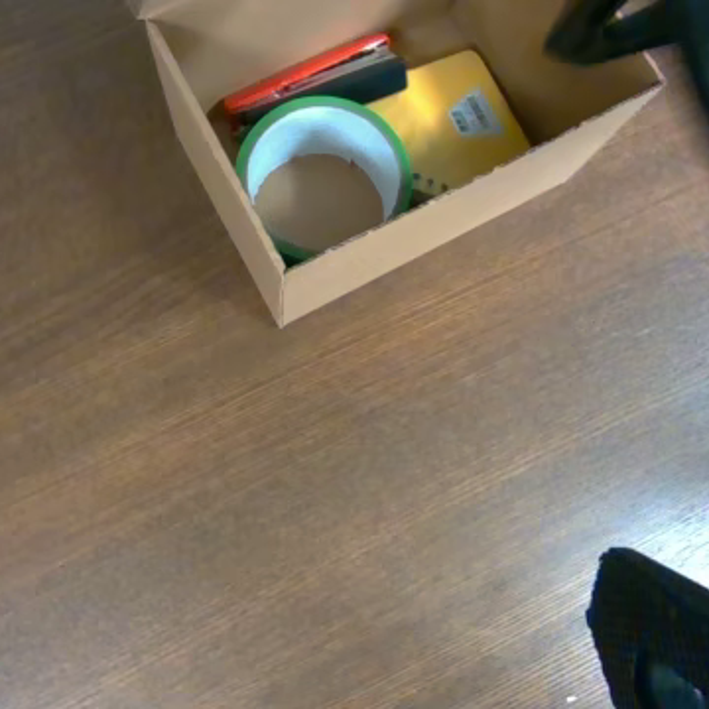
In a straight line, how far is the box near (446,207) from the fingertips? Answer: 22.1 centimeters
